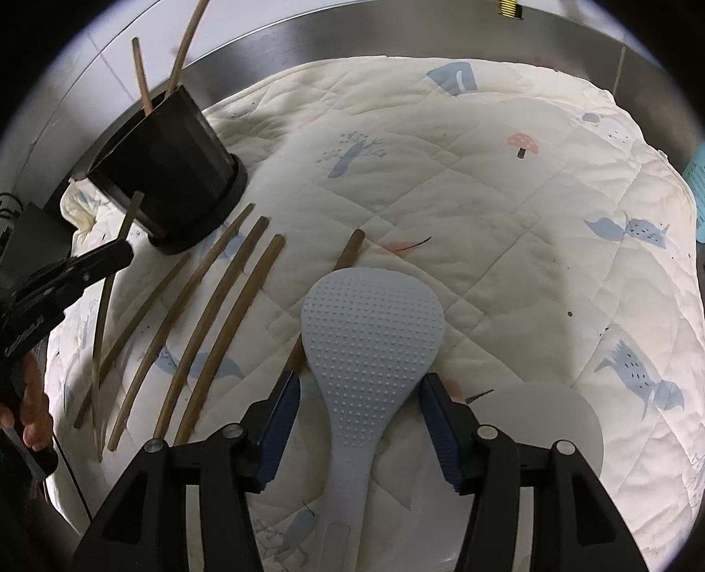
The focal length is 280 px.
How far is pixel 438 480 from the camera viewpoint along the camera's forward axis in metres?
0.092

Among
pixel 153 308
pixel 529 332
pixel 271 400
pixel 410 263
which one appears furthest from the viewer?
pixel 153 308

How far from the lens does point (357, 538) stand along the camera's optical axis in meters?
0.085

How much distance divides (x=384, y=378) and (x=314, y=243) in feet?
0.307

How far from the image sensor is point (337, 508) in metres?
0.092

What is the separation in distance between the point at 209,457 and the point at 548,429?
13.1cm

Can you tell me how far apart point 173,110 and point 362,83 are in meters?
0.172

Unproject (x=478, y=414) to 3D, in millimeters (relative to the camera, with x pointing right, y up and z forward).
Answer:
(54, -54, 101)

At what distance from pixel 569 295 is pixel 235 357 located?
0.190 m

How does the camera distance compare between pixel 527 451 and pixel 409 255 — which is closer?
pixel 527 451

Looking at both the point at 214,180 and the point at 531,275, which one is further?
the point at 214,180

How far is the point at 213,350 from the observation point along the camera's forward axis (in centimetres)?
15.0

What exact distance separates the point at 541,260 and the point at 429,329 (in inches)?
3.10

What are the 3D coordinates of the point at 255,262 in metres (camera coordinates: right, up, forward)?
(-0.063, 0.016, 0.173)

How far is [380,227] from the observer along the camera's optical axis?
16.2 cm

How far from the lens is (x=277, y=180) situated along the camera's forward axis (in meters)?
0.208

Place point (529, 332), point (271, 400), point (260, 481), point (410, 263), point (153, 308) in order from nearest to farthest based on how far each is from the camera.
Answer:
point (260, 481) < point (271, 400) < point (529, 332) < point (410, 263) < point (153, 308)

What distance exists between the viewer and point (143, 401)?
148mm

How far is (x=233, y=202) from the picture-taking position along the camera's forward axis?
0.205 metres

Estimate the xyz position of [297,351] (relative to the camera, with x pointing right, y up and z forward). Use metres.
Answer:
(-0.028, -0.033, 0.137)

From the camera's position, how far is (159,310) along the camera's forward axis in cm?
18.0

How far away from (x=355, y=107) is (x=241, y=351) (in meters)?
0.234
